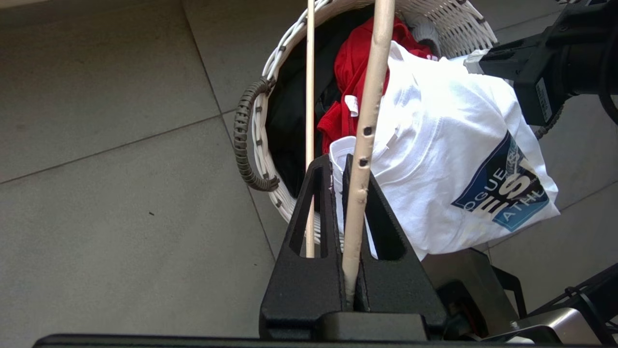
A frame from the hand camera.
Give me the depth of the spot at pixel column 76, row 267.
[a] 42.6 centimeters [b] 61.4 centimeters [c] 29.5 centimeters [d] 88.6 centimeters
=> b
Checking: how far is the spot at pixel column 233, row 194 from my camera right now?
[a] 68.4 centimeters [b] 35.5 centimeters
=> a
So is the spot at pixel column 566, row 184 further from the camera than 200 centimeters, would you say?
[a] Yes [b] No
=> b
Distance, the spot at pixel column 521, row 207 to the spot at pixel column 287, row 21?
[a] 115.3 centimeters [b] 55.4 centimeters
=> b
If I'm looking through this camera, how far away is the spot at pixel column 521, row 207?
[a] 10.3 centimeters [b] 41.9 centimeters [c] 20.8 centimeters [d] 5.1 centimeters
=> b
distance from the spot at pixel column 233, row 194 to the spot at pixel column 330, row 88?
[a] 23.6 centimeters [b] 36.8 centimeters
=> b
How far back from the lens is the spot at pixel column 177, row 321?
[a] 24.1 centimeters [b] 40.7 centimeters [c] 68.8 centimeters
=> c
